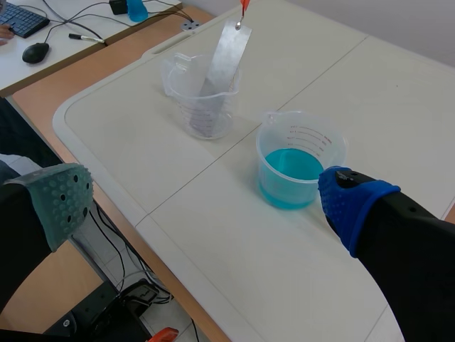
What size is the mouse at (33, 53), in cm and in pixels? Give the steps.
True span ≈ 8.4 cm
Edge pixels: (22, 58), (48, 48)
Apparent span = √((48 − 22)² + (58 − 48)²) = 28 px
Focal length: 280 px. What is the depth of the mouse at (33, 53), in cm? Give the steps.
Distance from the camera = focal length × true span ÷ apparent span = 280 × 8.4 ÷ 28 = 84.0 cm
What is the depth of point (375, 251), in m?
0.086
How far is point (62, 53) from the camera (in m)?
0.892
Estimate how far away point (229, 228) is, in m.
0.326
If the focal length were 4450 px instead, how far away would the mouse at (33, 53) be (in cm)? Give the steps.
Distance from the camera = focal length × true span ÷ apparent span = 4450 × 8.4 ÷ 28 = 1335.0 cm
